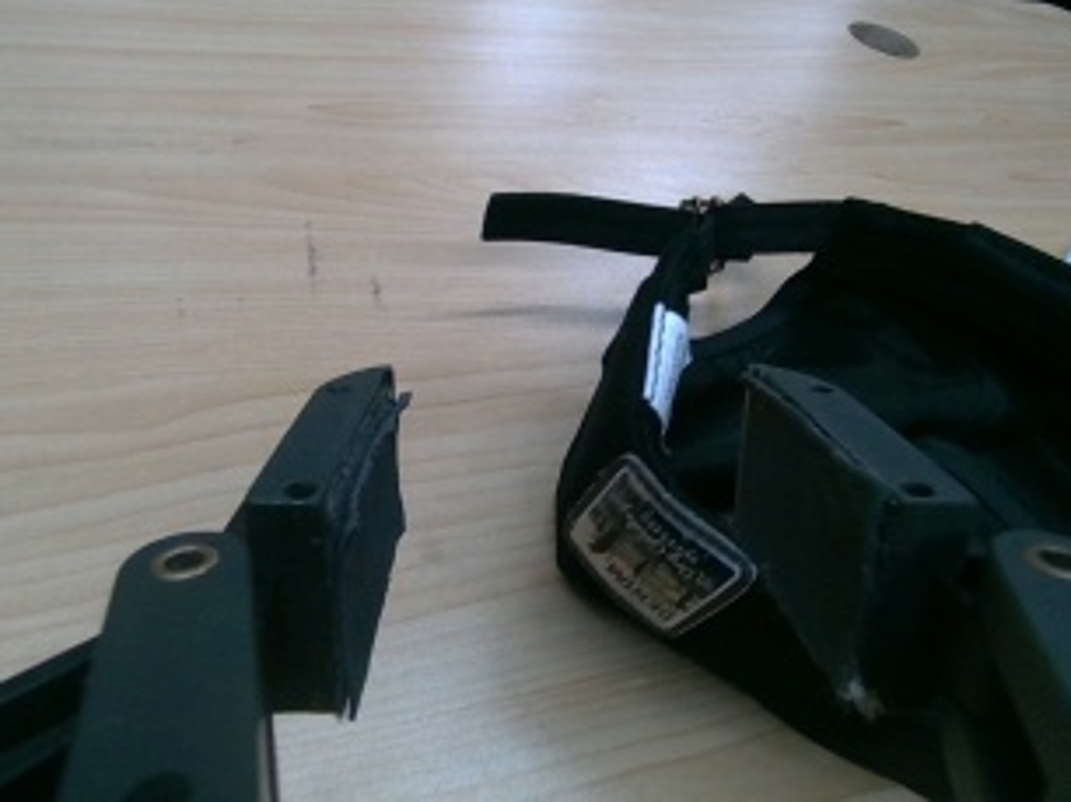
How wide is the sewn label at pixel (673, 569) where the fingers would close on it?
3.2 cm.
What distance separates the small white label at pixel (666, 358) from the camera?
16.0 cm.
